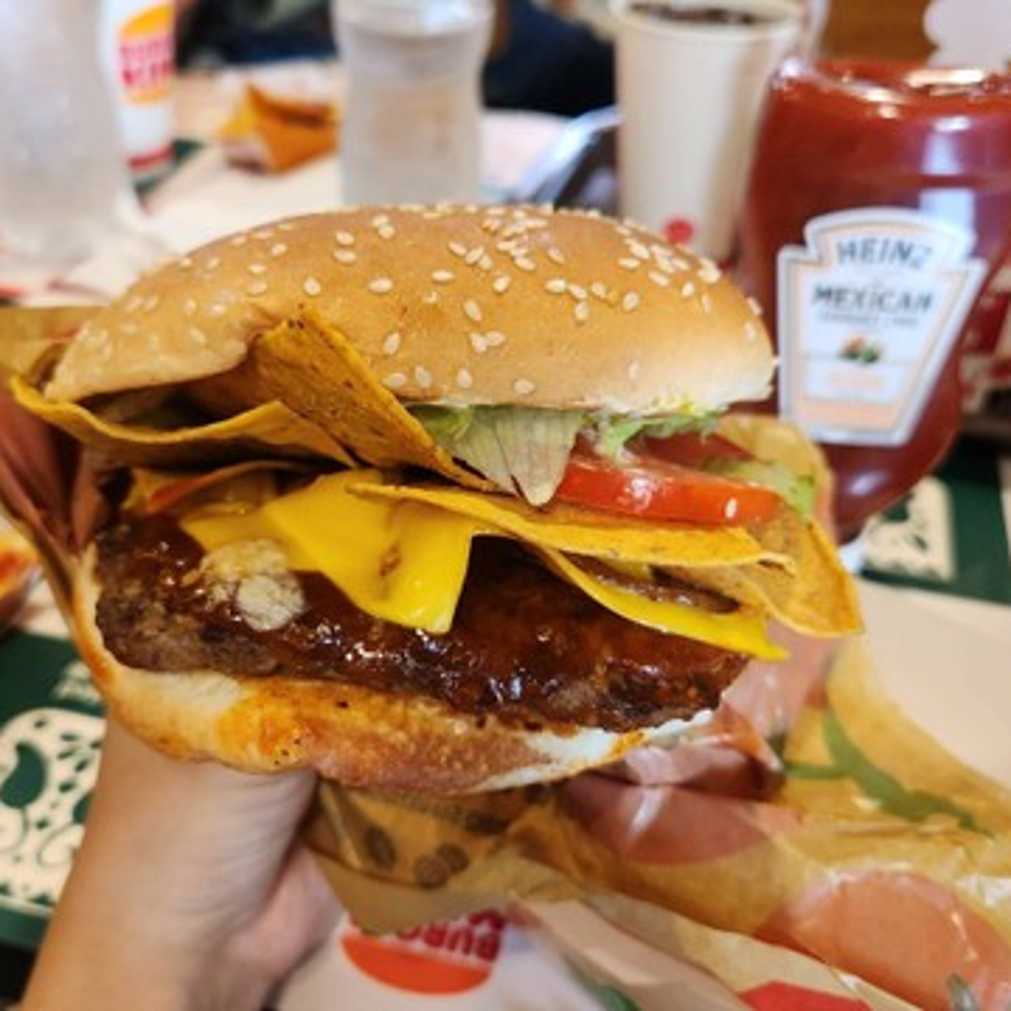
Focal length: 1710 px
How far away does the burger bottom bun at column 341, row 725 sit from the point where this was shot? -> Approx. 28.5 cm.
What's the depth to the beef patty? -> Approx. 28.2 cm.
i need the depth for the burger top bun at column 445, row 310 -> Approx. 28.6 cm.
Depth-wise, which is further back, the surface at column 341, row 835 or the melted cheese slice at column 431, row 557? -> The surface at column 341, row 835.
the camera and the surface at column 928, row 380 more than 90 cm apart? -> No.
